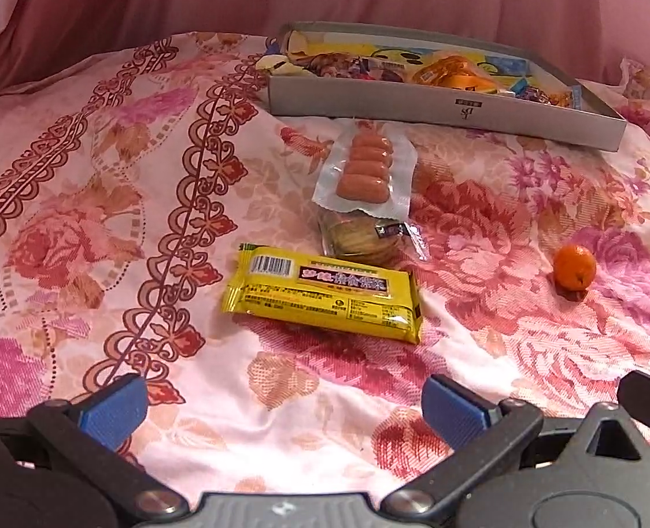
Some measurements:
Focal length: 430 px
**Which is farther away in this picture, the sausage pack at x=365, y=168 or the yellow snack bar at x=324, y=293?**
sausage pack

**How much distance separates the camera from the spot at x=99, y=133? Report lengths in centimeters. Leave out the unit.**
34

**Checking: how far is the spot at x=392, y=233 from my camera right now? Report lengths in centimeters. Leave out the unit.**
28

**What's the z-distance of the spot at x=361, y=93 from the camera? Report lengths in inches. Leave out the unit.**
13

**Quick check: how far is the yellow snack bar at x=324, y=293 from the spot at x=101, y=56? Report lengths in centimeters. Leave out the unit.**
50

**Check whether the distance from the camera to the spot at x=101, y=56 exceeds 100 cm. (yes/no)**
no

